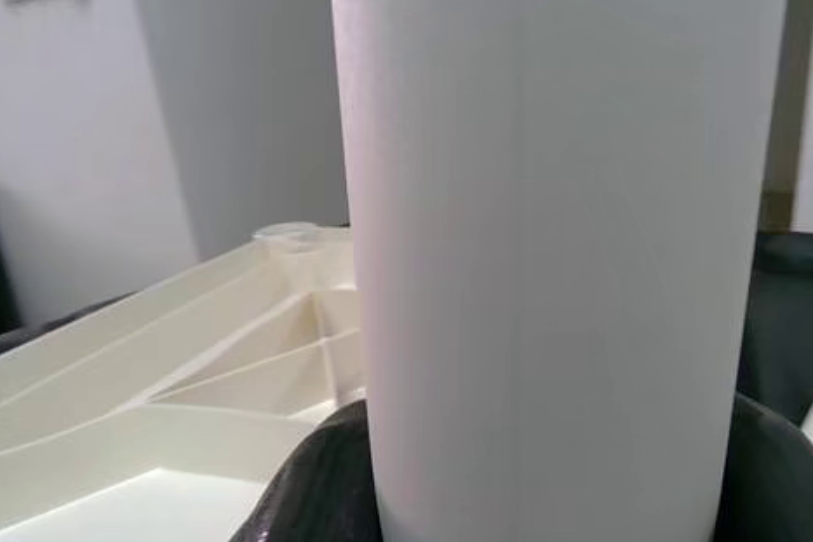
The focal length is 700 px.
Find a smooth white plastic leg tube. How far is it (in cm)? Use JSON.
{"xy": [556, 114], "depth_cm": 5.3}
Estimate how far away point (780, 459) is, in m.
0.067
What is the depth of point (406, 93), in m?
0.056
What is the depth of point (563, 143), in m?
0.053
